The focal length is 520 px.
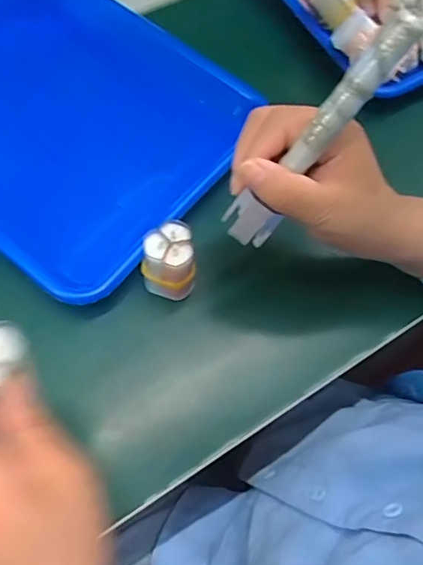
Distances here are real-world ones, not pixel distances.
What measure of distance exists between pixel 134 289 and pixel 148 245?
0.082m

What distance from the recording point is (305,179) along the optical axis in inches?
11.85

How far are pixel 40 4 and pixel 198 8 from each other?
16.4 cm

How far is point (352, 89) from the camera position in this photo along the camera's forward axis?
266 mm

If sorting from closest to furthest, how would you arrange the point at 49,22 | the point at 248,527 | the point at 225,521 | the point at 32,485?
the point at 32,485
the point at 248,527
the point at 225,521
the point at 49,22

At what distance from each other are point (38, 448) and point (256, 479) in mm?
275

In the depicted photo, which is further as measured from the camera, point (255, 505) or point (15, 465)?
point (255, 505)

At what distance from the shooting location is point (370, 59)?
0.847ft

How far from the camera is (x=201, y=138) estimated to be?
1.741 feet

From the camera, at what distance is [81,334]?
44.5 cm

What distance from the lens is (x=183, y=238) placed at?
1.163 feet

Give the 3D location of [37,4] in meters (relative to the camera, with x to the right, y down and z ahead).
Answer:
(-0.175, -0.279, 0.515)

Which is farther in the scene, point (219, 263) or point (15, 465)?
point (219, 263)

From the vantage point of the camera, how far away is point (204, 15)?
1.844ft

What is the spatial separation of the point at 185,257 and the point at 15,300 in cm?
16.5

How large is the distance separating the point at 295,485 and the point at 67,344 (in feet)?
0.723

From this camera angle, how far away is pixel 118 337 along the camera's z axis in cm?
45.0

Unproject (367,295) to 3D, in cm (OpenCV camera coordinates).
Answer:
(12.4, 1.0, 41.4)

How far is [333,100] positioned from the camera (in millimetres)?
276

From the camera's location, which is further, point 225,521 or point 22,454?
point 225,521

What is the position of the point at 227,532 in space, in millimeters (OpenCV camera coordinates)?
(14, 215, 447)

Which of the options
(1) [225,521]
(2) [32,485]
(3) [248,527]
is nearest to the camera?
(2) [32,485]

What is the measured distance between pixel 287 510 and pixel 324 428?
10.1 centimetres
